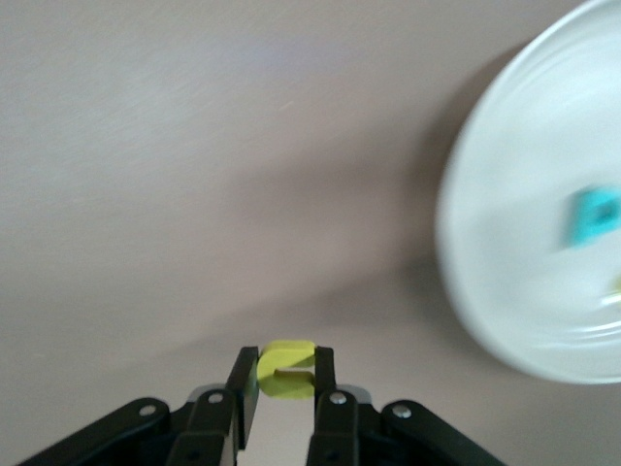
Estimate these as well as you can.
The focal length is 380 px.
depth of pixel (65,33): 7.0 inches.
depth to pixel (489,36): 7.2 inches.
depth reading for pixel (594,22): 6.7 inches.
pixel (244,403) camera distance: 5.0 inches.
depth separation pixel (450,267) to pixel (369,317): 1.2 inches.
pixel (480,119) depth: 6.9 inches.
